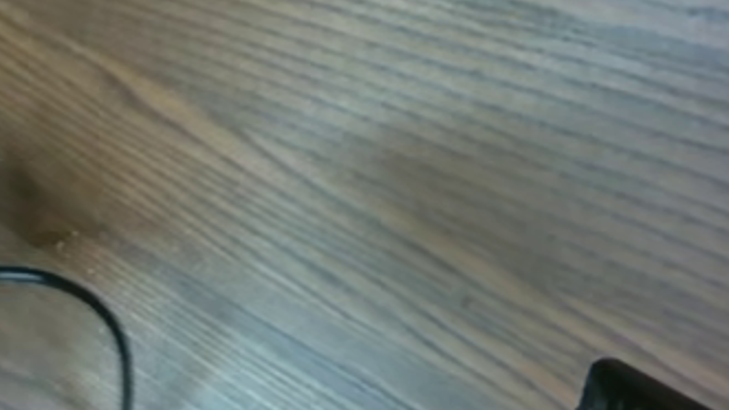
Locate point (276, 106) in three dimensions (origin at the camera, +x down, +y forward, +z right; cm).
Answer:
(-4.2, 30.6, -3.8)

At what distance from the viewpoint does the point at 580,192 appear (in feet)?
0.962

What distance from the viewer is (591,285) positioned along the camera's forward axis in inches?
11.76

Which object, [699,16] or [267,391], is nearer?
[699,16]

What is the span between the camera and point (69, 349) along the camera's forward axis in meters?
0.342

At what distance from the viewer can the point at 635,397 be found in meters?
0.092

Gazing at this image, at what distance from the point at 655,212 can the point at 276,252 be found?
14.9 centimetres

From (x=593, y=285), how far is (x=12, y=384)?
27.9 cm

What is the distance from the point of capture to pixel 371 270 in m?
0.311

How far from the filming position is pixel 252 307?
1.058 ft

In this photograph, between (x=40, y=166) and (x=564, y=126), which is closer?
(x=564, y=126)

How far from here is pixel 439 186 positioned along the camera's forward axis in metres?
0.301

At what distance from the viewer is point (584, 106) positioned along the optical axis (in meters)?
0.288

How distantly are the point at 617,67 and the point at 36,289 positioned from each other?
279 mm

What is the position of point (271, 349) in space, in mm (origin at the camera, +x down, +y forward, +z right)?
(64, 325, -42)

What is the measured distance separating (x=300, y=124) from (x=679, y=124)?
0.468 ft

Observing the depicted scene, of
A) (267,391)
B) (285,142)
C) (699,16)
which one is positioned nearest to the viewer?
(699,16)

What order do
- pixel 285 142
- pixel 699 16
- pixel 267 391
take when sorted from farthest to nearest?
pixel 267 391 > pixel 285 142 > pixel 699 16

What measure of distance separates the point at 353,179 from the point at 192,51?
0.298 feet

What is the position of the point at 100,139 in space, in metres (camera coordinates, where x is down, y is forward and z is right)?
(-0.030, 0.321, -0.124)

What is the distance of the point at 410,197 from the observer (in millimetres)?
303

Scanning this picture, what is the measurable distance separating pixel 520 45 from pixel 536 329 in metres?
0.112

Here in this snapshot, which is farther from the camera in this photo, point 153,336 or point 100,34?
point 153,336
